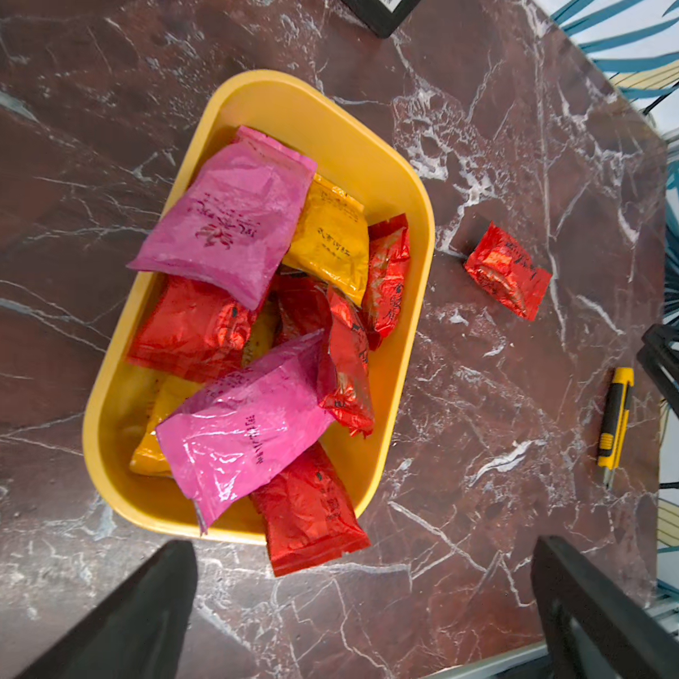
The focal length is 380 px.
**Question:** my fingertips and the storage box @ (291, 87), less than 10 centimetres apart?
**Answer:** no

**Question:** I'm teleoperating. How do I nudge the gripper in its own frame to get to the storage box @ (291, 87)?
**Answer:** left: 4.2 centimetres; up: 11.1 centimetres; forward: 20.3 centimetres

